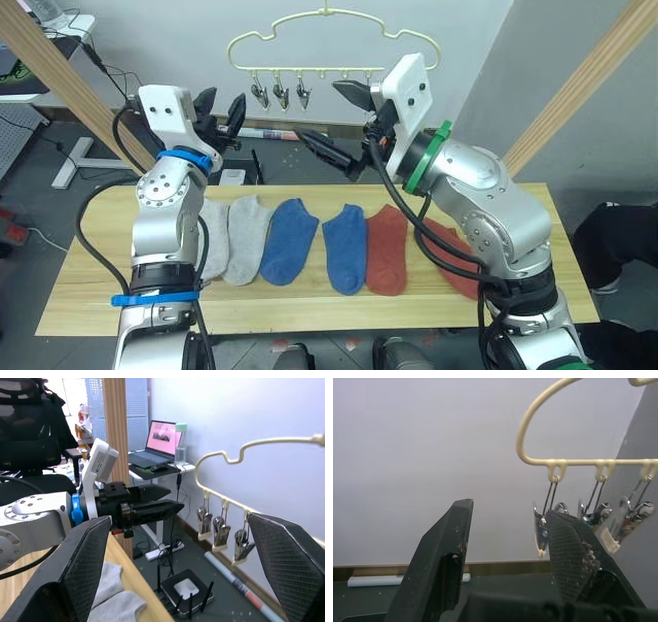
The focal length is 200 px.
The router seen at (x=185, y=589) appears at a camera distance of 1.046 metres.
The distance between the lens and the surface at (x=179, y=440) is 1.390 metres.
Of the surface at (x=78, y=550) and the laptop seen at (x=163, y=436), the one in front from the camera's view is the surface at (x=78, y=550).
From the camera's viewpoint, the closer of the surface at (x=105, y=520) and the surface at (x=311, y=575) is the surface at (x=311, y=575).
